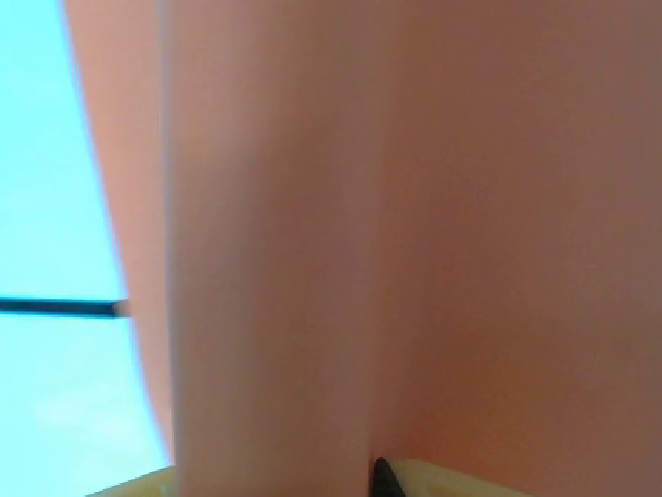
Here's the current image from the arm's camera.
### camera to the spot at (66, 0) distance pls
12.1 centimeters

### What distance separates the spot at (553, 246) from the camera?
9.5 centimeters

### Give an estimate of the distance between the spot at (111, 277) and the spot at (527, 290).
8.5 centimeters

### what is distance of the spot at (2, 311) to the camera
14.6 centimeters

